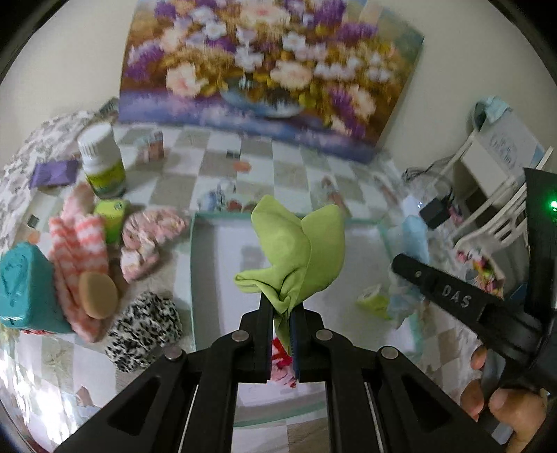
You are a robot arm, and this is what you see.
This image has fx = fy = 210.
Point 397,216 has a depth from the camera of 41.3 centimeters.
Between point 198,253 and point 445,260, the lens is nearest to point 198,253.
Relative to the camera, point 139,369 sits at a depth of 15.1 centimeters.
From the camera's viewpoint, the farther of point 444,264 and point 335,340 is point 444,264.
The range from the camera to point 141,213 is 22.8 centimeters.
